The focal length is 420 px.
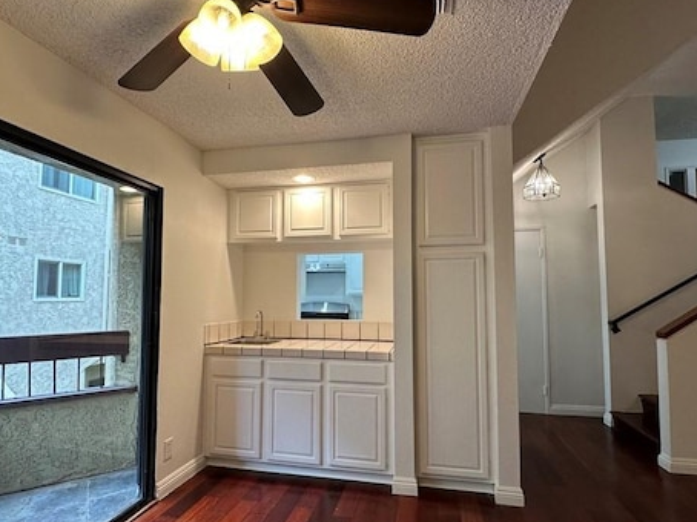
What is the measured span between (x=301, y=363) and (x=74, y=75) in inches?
84.3

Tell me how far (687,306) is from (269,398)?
4056 millimetres

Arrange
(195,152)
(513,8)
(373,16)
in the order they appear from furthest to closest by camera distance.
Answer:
(195,152) > (513,8) > (373,16)

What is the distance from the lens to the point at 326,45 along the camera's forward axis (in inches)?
74.2

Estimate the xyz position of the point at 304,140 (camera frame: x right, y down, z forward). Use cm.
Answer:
(-32, -86, 300)

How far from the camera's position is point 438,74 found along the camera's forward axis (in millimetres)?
2132

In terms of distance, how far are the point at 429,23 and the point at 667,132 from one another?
537 cm

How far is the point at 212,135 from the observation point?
2.91 m

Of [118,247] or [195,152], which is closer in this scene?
[118,247]

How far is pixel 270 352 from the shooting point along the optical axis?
9.90 feet

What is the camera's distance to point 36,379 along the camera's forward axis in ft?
6.51

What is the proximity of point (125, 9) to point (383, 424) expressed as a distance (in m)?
2.65

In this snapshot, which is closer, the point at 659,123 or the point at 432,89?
the point at 432,89

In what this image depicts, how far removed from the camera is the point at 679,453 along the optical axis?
3048 millimetres

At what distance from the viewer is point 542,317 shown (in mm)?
4598

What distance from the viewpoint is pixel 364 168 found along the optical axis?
3.05 meters

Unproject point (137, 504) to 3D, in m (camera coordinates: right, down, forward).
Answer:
(-1.27, 1.46, 2.42)

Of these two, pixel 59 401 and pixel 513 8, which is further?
pixel 59 401

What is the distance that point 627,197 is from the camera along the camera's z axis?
4263mm

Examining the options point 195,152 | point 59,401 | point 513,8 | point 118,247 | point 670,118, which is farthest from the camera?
point 670,118

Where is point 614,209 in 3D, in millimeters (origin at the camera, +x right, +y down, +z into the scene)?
(2677, -511, 4268)

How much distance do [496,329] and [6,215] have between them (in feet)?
8.84

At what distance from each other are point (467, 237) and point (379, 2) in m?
1.83
